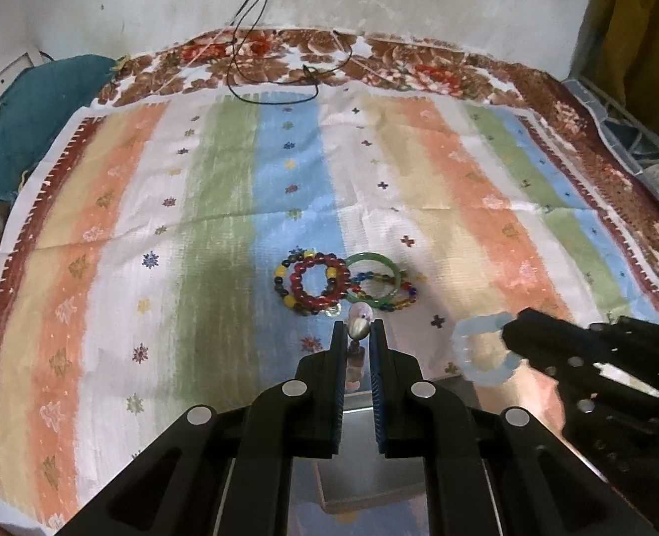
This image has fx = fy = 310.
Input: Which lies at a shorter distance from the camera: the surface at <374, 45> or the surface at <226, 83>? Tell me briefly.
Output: That would be the surface at <226, 83>.
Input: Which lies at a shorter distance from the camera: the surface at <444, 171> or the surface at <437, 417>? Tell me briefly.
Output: That would be the surface at <437, 417>.
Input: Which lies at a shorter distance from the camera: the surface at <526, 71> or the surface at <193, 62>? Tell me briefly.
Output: That would be the surface at <193, 62>.
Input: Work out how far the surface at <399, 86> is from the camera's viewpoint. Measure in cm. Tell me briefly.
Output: Its depth is about 67.6 cm.
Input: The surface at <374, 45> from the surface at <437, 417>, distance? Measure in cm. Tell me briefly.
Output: About 94.2 cm, straight-line.
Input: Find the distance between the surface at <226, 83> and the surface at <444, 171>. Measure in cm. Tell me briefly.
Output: It's about 54.3 cm.
